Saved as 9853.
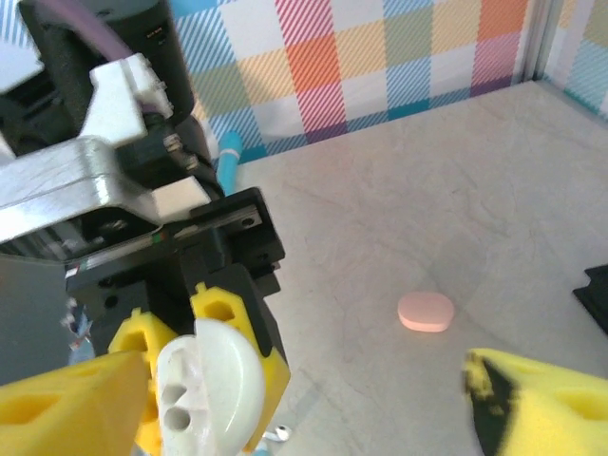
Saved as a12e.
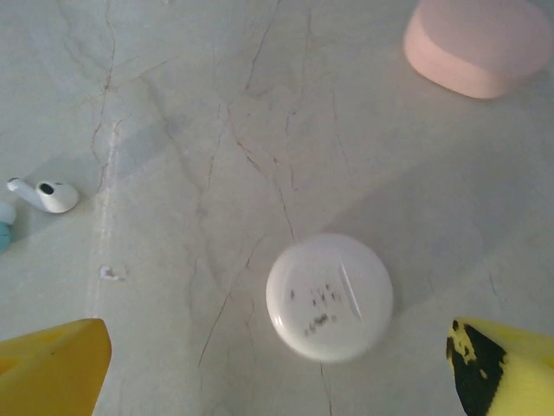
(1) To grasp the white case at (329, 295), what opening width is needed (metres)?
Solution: 0.050 meters
